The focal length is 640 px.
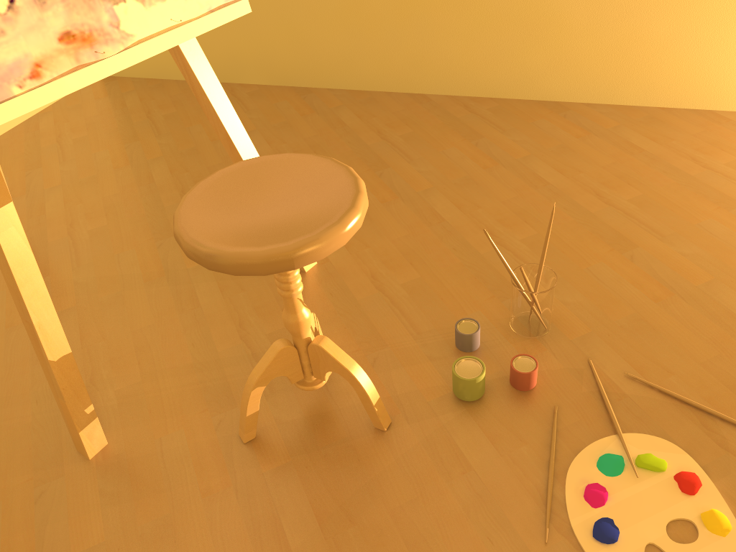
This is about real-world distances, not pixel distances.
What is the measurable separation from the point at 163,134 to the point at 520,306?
1.82 meters

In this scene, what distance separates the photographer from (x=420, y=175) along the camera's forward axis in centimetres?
220

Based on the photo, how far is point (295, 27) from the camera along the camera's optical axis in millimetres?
2749

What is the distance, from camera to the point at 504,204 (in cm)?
201

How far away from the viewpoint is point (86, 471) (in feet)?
4.53

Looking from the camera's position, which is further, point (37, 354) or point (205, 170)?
point (205, 170)

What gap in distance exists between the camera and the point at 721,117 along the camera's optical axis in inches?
90.6

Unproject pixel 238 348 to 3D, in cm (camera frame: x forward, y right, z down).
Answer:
(163, -33, 19)

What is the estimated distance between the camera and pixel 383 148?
238cm

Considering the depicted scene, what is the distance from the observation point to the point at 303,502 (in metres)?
1.27

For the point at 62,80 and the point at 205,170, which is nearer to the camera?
the point at 62,80

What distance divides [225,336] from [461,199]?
880 mm

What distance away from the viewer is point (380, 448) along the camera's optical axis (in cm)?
135

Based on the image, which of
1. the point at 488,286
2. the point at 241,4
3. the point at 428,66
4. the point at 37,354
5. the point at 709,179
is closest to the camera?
the point at 37,354

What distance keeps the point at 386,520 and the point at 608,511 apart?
1.36ft

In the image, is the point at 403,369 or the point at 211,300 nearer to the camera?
the point at 403,369

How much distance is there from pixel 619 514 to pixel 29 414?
4.35 feet

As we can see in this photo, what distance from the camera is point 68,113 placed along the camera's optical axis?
2958 millimetres

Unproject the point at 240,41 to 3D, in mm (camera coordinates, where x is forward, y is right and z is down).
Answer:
(2890, -578, -1064)

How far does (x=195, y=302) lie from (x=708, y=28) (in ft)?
6.36

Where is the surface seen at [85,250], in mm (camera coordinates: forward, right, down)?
(2054, -909, -82)

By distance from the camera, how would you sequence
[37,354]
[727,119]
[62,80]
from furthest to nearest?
[727,119] > [37,354] > [62,80]

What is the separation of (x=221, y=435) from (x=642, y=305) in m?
1.07
